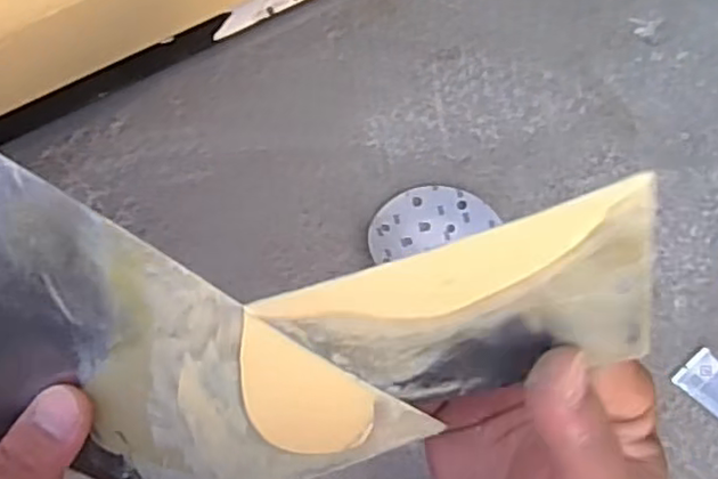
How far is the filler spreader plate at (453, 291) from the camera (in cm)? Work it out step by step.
Opposite edges: (251, 312), (654, 179)
Physical size: about 12.9 cm
Apparent size = sqrt((654 - 251)^2 + (312 - 179)^2) = 424 px
Focal length: about 730 px
Depth = focal length * physical size / apparent size = 730 * 12.9 / 424 = 22.2 cm
